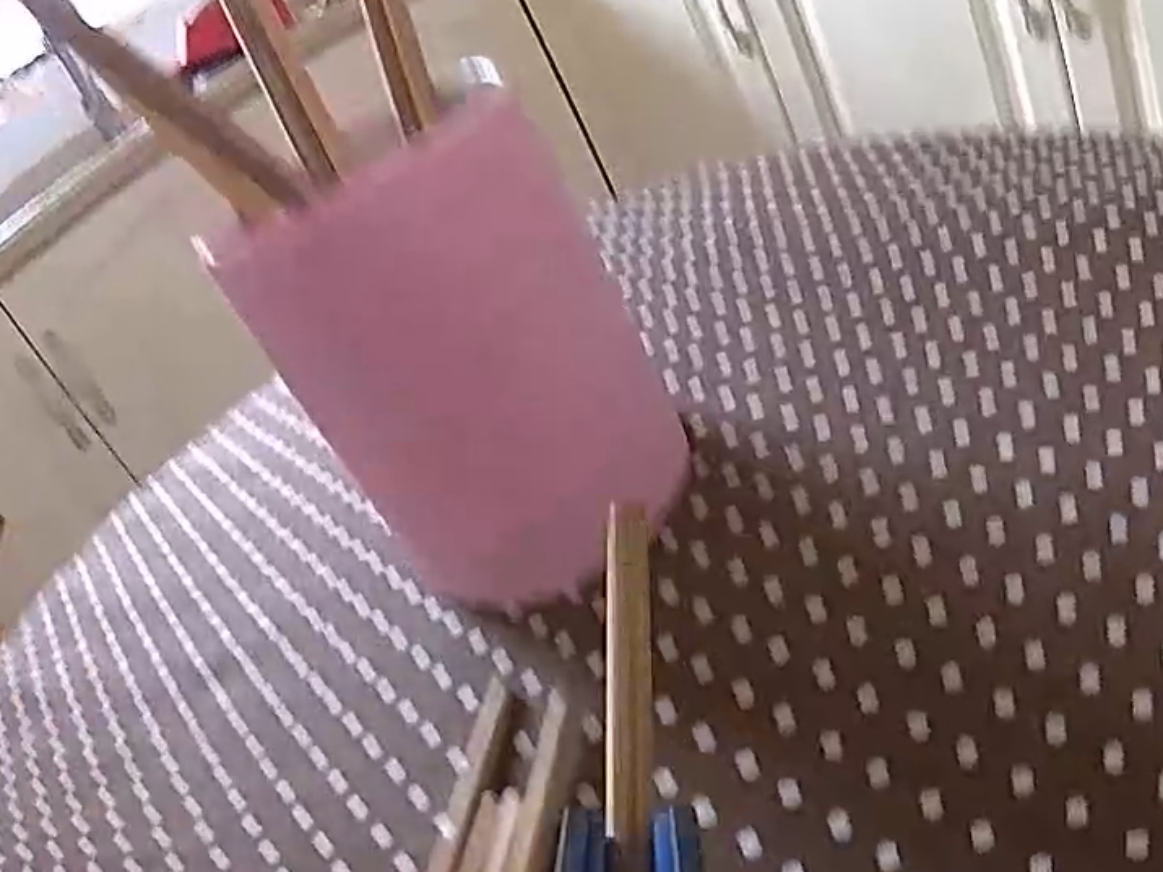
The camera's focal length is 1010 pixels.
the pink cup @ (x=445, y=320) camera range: 20 cm
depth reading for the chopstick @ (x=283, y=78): 23 cm
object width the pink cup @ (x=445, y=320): 8 cm
